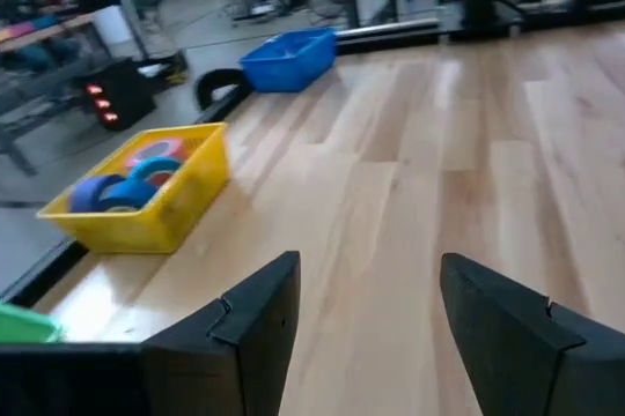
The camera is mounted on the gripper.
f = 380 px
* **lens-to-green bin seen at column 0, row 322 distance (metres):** 0.228
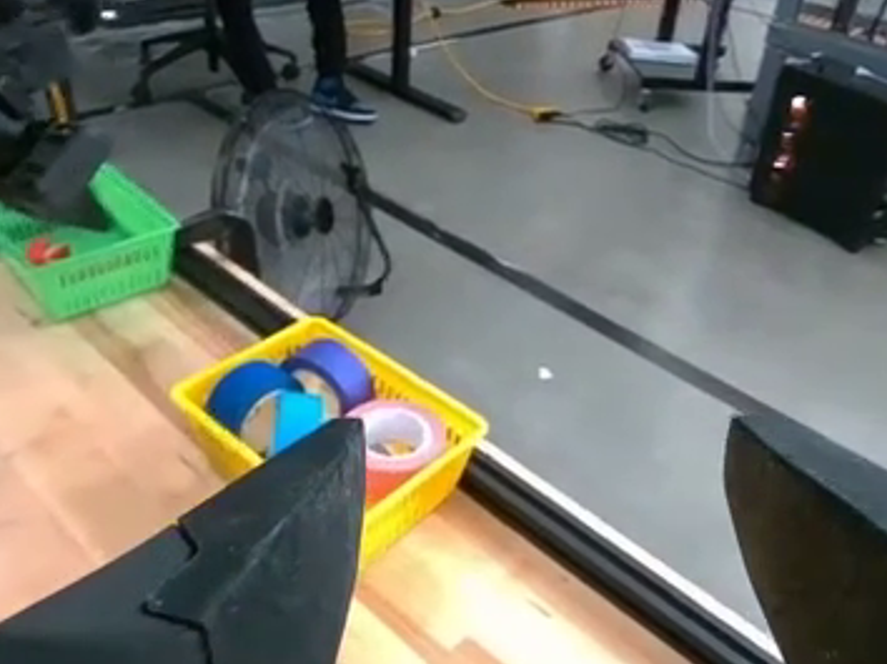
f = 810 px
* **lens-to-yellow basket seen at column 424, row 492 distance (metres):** 0.448
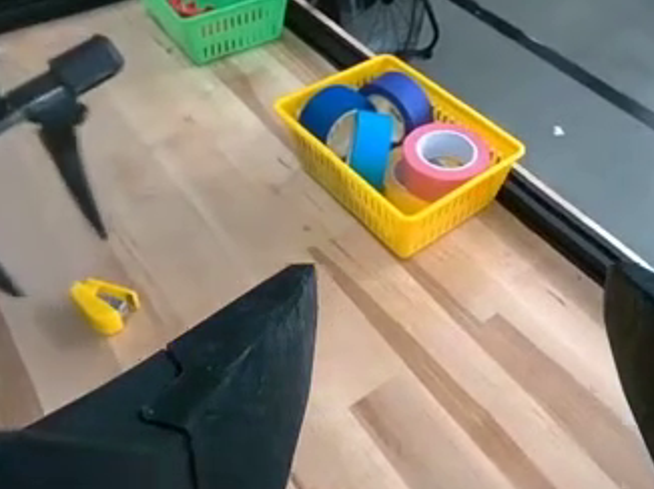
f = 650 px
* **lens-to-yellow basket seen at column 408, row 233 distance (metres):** 0.413
